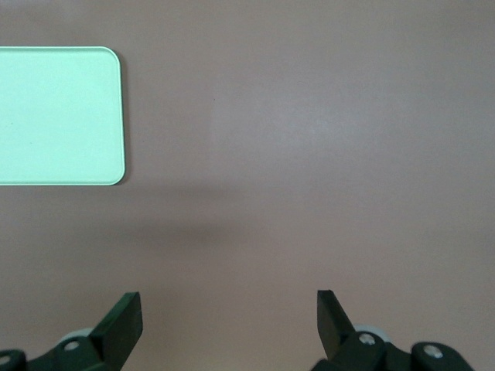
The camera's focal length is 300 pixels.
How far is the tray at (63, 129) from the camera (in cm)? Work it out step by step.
Actual span ≈ 26.6 cm
Edges: (62, 47), (62, 184)
Apparent span = 184 − 47 = 137 px
Distance = focal length × actual span ÷ apparent span = 300 × 26.6 ÷ 137 = 58.2 cm
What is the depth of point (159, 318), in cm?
63.6
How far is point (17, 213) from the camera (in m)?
0.613
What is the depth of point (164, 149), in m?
0.593
